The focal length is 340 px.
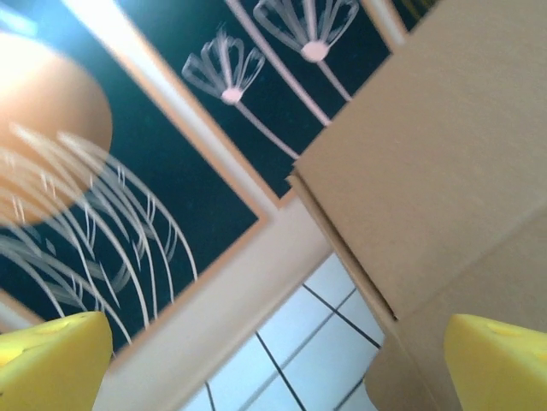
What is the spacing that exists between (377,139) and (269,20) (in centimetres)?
35.4

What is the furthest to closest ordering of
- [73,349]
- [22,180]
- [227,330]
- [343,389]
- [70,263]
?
1. [227,330]
2. [70,263]
3. [22,180]
4. [343,389]
5. [73,349]

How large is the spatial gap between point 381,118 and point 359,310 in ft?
0.834

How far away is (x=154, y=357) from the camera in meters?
0.497

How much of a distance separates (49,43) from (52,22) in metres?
0.024

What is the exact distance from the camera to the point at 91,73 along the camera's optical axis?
0.426m

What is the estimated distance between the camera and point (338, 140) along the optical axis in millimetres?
255

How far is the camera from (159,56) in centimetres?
44.8

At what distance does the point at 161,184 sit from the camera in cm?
47.1

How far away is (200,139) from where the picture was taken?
48.0 centimetres

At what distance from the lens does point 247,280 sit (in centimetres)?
52.8

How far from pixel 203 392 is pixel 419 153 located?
0.445 metres

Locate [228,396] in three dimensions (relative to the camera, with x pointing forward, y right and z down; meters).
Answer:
(0.436, -0.056, 0.245)

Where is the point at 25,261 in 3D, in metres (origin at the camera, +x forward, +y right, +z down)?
(0.430, -0.317, 0.069)

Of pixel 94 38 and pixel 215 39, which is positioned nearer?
pixel 94 38

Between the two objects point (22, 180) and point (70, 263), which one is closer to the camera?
point (22, 180)

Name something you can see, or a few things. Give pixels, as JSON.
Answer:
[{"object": "box", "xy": [444, 128]}]

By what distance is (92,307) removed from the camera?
46.3 centimetres
